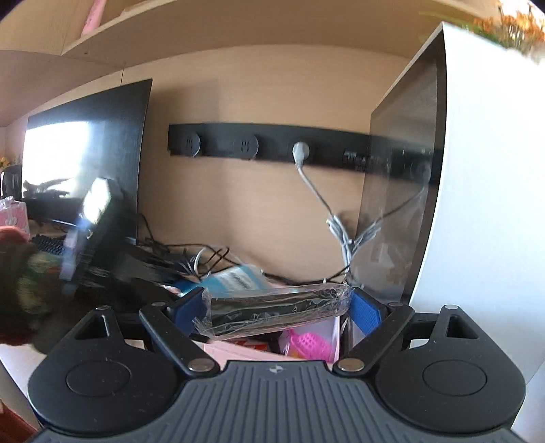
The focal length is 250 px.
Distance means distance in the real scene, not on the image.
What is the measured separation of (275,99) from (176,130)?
267mm

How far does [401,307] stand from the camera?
86mm

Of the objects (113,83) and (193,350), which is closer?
(193,350)

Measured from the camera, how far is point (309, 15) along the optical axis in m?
0.323

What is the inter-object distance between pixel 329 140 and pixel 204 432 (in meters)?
0.536

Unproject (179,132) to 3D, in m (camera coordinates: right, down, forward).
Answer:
(-0.242, -0.248, 0.583)

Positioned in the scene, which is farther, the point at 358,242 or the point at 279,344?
the point at 358,242

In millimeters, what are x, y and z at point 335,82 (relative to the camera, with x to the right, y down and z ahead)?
(134, -321, 478)

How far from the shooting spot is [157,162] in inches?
24.91

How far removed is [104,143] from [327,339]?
69.2 centimetres

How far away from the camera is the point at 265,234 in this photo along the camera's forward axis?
1.997 feet

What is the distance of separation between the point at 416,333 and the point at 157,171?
0.706 m

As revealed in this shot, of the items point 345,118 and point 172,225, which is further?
point 172,225

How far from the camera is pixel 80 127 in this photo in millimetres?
546

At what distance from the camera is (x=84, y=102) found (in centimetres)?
53.9

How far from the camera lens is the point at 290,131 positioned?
20.47 inches

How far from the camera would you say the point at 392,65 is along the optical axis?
16.87 inches

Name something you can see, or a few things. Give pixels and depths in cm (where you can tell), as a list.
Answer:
- blue packet (235, 277)
- pink box (238, 351): 32.1 cm
- monitor (85, 170): 56.0 cm
